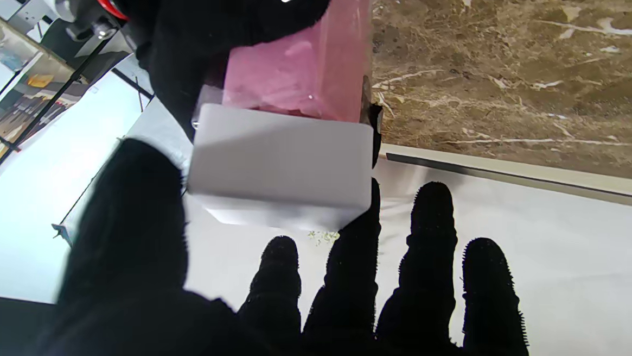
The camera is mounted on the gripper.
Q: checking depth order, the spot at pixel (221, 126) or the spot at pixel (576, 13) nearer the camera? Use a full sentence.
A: Comparing the spot at pixel (221, 126) and the spot at pixel (576, 13), the smaller distance from the camera belongs to the spot at pixel (221, 126).
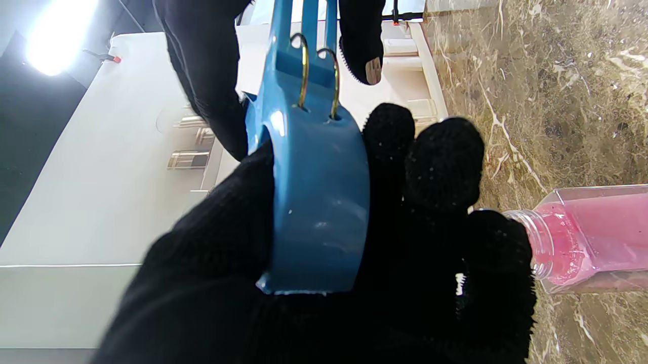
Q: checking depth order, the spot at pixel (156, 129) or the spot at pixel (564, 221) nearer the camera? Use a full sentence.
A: Comparing the spot at pixel (156, 129) and the spot at pixel (564, 221), the smaller distance from the camera belongs to the spot at pixel (564, 221).
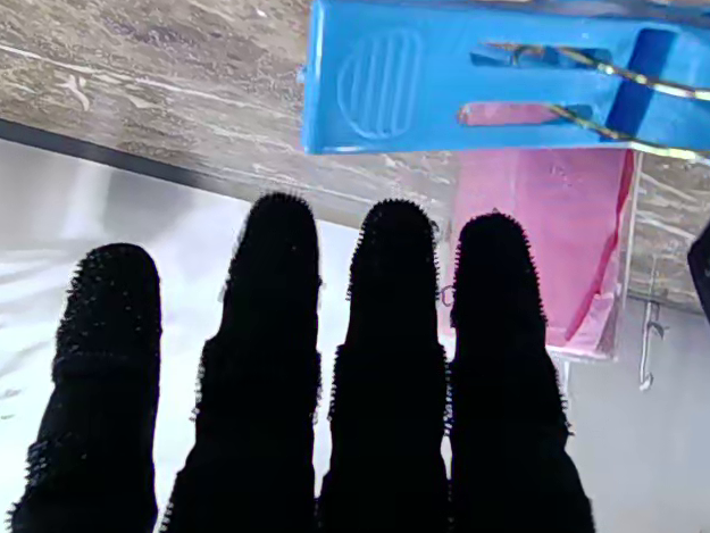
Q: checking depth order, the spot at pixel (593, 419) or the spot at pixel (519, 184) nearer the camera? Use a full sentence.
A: Comparing the spot at pixel (593, 419) and the spot at pixel (519, 184), the smaller distance from the camera belongs to the spot at pixel (519, 184).
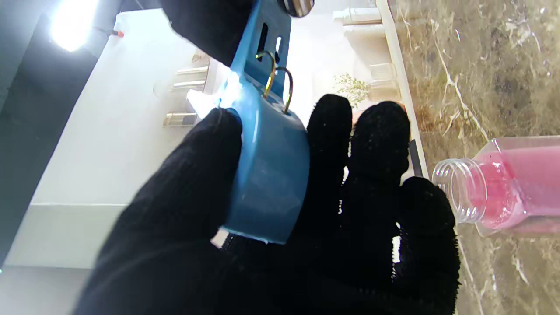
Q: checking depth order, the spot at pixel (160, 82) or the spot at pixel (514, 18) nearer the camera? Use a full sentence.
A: Comparing the spot at pixel (160, 82) and the spot at pixel (514, 18), the smaller distance from the camera belongs to the spot at pixel (514, 18).
